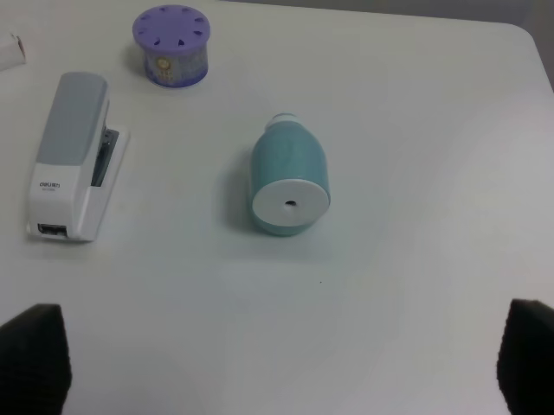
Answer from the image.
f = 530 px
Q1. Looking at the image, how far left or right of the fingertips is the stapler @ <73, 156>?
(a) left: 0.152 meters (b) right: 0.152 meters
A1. (a)

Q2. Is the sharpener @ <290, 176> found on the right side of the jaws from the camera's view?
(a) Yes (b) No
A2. (a)

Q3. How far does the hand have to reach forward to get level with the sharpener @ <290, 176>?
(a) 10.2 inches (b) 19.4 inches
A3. (a)

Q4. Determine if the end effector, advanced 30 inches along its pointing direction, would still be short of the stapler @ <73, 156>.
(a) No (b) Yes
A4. (a)

